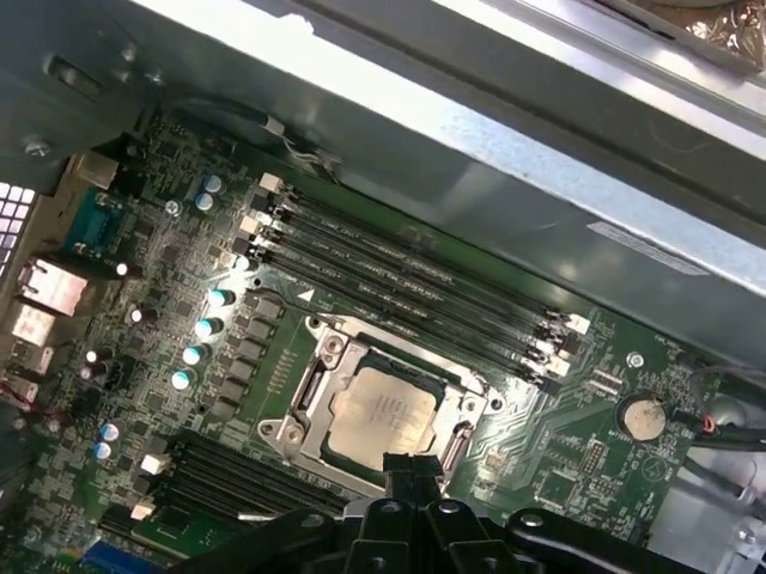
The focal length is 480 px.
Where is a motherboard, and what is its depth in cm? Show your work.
Location: (267, 331)
Opposite edges: (16, 347), (648, 328)
Span in pixels = √((648 - 16)² + (347 - 328)²) = 632 px
Real span ≈ 29.3 cm
Distance from the camera = focal length × real span / span in pixels = 480 × 29.3 / 632 = 22.3 cm
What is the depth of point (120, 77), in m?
0.16
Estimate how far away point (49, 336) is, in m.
0.20
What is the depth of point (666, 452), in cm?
23.1
